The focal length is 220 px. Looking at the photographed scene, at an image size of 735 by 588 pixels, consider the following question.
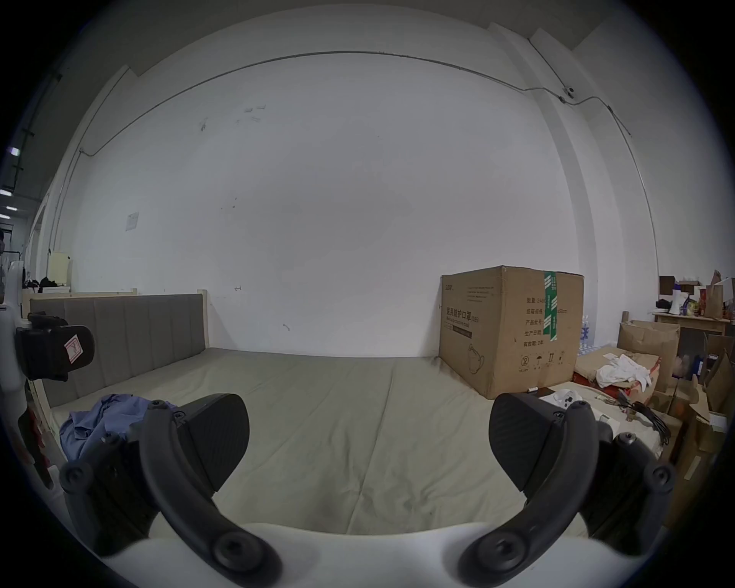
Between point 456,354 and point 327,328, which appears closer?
point 456,354

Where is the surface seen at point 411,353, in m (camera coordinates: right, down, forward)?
(0.270, 0.362, 1.275)

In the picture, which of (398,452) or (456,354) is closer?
(398,452)

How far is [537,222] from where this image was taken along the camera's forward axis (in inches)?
51.17

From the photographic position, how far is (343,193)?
124.6cm

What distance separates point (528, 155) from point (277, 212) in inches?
82.11

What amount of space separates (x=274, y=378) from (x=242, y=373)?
173 mm

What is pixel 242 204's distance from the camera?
1.218 meters

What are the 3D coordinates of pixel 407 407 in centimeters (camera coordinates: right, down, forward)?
(13.7, 38.1, 66.6)

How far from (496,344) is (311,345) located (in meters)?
0.985

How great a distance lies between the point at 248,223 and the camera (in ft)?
4.009

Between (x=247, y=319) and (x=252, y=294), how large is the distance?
16.0 cm

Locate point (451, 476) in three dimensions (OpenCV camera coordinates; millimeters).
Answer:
(182, 393, 340)

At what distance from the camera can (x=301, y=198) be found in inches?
48.64

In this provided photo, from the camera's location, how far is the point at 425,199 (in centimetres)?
126.6

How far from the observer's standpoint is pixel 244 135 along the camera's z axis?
120.8cm

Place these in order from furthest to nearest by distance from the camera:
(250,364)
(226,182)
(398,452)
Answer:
1. (226,182)
2. (250,364)
3. (398,452)

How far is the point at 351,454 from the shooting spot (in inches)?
16.76

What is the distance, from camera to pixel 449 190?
127.1 centimetres

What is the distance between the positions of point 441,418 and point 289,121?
6.497 feet

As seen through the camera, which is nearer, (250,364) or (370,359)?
(250,364)

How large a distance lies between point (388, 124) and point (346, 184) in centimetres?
60.3

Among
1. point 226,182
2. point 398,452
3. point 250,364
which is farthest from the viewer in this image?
point 226,182
